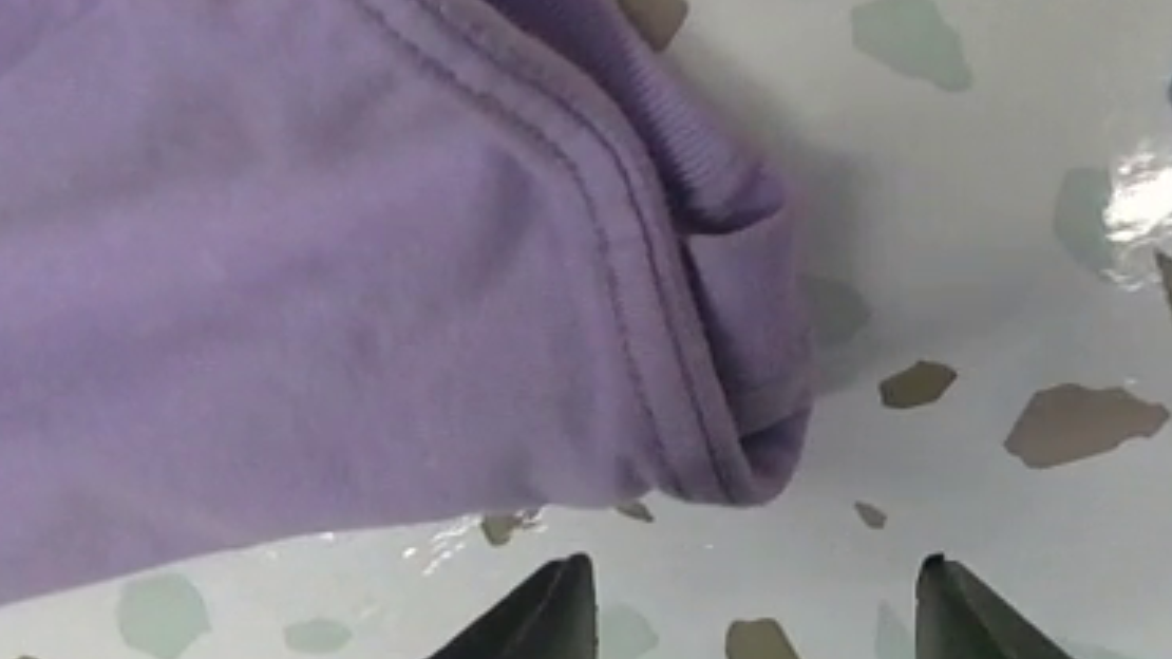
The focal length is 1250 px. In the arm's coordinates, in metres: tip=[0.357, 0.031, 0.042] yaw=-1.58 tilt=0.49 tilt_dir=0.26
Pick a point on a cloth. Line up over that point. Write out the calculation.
Cloth: pixel (213, 182)
Where the gripper would land: (777, 503)
Error right in the image ~ -0.074 m
Error up in the image ~ 0.042 m
Image right, in the arm's axes = (cos(yaw), sin(yaw)) = (cos(-1.58), sin(-1.58)) = (-0.009, -1.000)
Image up, in the arm's axes = (-sin(yaw), cos(yaw)) = (1.000, -0.009)
Move = error right * image right + error up * image up = -0.074 * (-0.009, -1.000) + 0.042 * (1.000, -0.009) = (0.043, 0.074) m
New position = tip + move = (0.357, 0.031) + (0.043, 0.074) = (0.400, 0.105) m
Distance to move = sqrt(0.043**2 + 0.074**2) = 0.086 m
Lined up before moving (within 0.02 m)? 0.086 >= 0.02, so no
